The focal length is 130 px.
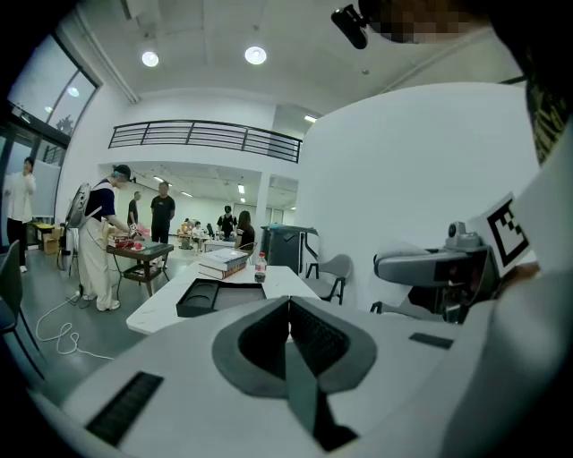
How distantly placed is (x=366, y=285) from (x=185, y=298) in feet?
4.763

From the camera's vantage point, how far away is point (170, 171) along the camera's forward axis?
3311 millimetres

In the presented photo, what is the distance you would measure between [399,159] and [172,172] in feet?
18.210

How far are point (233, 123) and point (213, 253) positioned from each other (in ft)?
12.855

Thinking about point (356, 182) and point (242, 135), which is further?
point (242, 135)

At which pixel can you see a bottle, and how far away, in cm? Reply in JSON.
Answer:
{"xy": [260, 267], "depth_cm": 67.7}

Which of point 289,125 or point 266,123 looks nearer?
point 266,123

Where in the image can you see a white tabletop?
(153, 313)

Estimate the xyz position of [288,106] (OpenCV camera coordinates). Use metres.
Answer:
(0.041, -3.998, 3.462)

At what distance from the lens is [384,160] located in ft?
3.641

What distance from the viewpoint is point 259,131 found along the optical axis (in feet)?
10.462

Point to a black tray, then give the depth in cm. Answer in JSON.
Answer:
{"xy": [210, 294], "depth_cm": 44.6}

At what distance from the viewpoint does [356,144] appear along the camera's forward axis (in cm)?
148.8

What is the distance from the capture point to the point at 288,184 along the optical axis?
3990 millimetres

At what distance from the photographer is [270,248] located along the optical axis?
6.236 feet

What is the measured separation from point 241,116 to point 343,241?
424.3 centimetres

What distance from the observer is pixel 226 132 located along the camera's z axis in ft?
9.848

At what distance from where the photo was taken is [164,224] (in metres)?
1.783

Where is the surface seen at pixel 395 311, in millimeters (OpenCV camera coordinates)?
(790, 600, 741)

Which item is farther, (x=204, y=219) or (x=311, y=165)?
(x=204, y=219)
